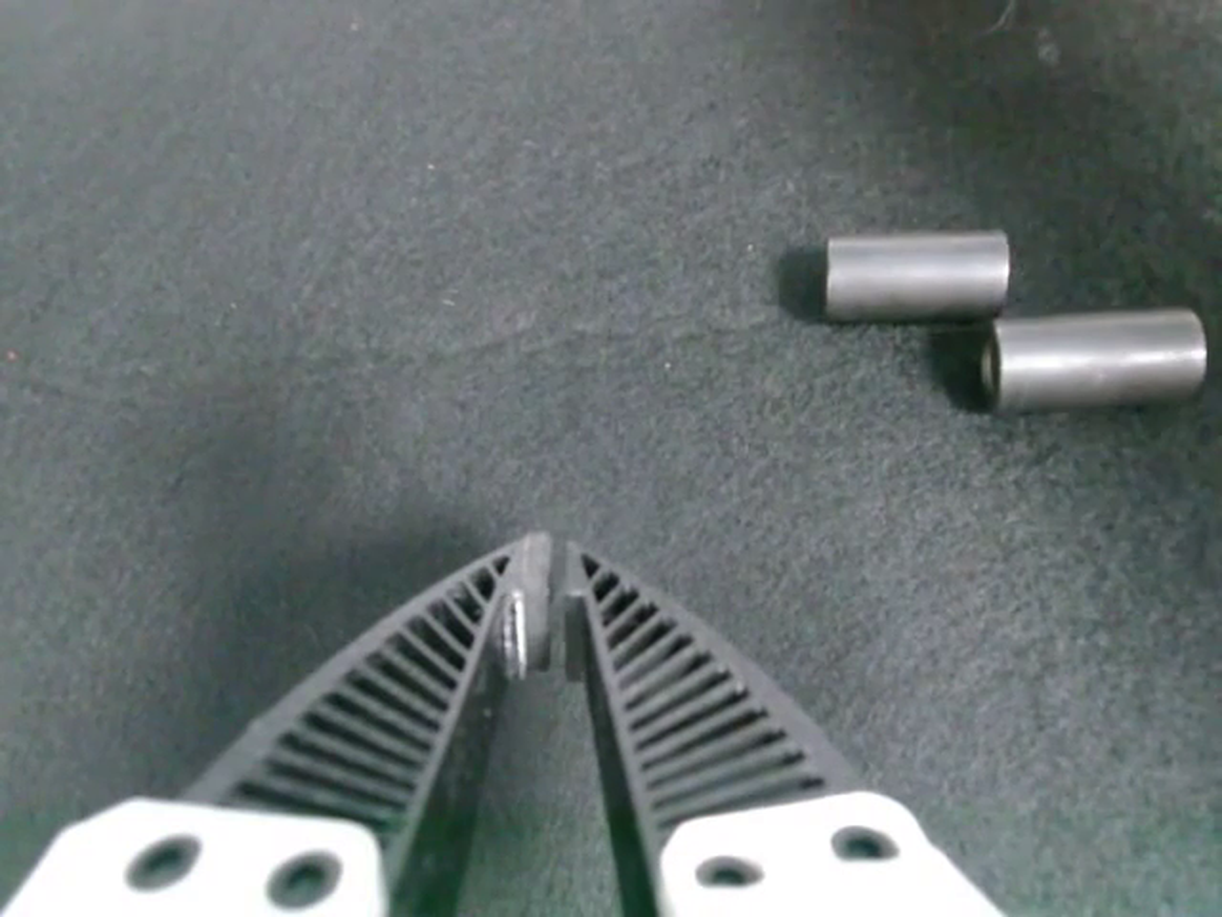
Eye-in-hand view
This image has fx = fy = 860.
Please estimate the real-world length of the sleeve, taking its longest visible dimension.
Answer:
1.4 inches
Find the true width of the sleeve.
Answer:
0.7 inches
